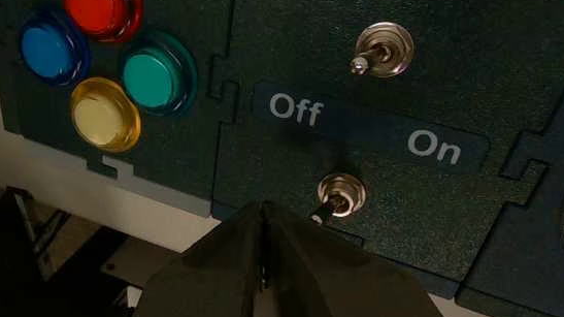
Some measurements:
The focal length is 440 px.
Width-wise, the twin toggle comes in at two centimetres.
The distance from the camera to the bottom switch is sixteen centimetres.
As the crow flies, the twin toggle at x=382, y=51 to the bottom switch at x=340, y=193 is five centimetres.
